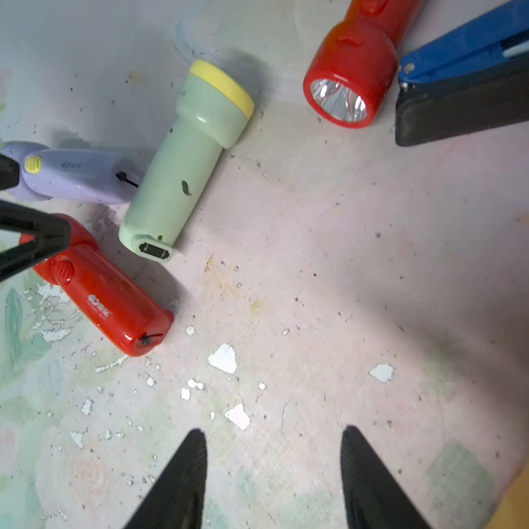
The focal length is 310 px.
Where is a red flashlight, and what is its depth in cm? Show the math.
Position in the image: (354, 65)
Edges: (333, 28), (397, 59)
Span in the image = √((397 - 333)² + (59 - 28)²) = 71 px
Real span ≈ 3.7 cm
Depth = focal length · real span / span in the image = 310 · 3.7 / 71 = 16.2 cm
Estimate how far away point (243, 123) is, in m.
0.200
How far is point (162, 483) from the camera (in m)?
0.071
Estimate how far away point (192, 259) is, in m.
0.228
